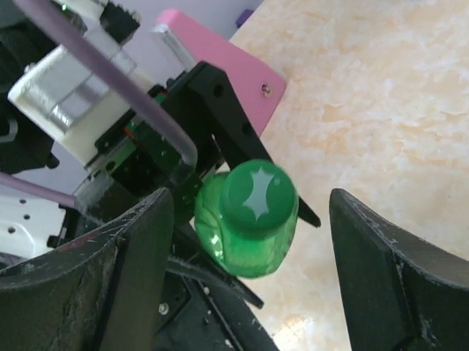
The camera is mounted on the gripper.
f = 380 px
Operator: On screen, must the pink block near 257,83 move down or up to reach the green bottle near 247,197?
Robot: Down.
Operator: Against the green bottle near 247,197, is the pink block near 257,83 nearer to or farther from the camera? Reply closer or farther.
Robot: Farther.
